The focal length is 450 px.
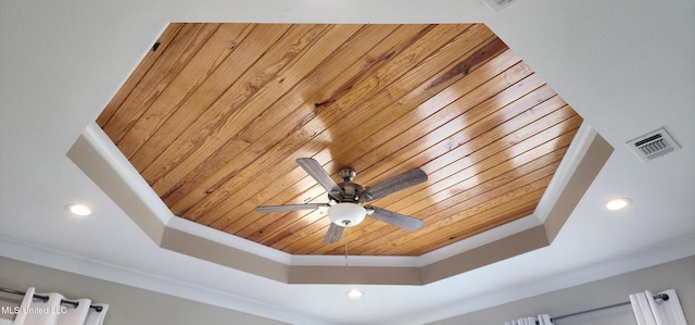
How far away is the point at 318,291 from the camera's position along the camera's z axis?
3.57 metres

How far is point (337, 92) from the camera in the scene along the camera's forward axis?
6.72ft

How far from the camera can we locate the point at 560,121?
2215 mm

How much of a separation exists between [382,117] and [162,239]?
170 cm

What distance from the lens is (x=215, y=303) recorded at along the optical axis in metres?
3.57

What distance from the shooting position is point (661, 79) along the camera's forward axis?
1629 millimetres

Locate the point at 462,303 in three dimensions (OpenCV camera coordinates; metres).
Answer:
(0.97, 1.20, 3.85)

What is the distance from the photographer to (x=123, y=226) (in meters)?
2.63

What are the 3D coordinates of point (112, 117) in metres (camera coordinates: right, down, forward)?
(-1.13, -0.21, 2.18)

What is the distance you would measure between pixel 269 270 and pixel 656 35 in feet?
9.06

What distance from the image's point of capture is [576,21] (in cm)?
144

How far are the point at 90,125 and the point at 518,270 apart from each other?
9.44 feet

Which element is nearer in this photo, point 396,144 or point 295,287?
point 396,144

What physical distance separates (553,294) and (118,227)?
9.99 feet

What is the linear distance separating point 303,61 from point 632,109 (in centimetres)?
132

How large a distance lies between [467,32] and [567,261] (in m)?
2.11

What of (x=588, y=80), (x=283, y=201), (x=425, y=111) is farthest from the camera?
(x=283, y=201)

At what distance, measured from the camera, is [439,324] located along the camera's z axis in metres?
3.96

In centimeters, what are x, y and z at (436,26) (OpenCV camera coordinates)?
(34, -52, 175)

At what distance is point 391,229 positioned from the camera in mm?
3176

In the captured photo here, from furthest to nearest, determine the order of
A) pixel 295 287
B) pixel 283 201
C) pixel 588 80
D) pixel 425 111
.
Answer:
pixel 295 287 > pixel 283 201 > pixel 425 111 > pixel 588 80

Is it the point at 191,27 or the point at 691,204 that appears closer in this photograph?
the point at 191,27
